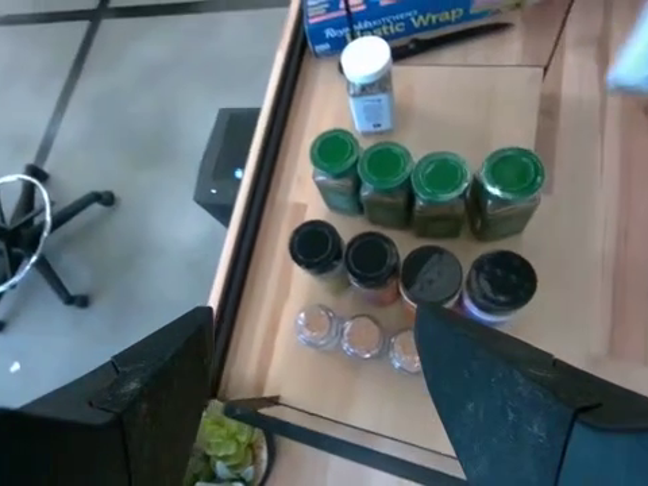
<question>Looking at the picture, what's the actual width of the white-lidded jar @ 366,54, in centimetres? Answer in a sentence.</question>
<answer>Side to side, the width of the white-lidded jar @ 366,54 is about 4.0 centimetres.</answer>
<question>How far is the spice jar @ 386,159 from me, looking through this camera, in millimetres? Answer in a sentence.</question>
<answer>The spice jar @ 386,159 has a depth from the camera of 365 millimetres.</answer>
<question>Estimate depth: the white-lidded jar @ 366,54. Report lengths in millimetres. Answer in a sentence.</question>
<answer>The white-lidded jar @ 366,54 appears at a camera distance of 403 millimetres.</answer>
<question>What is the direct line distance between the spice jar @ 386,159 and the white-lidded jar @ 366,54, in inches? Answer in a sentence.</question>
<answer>Taking depth into account, the spice jar @ 386,159 and the white-lidded jar @ 366,54 are 4.4 inches apart.</answer>
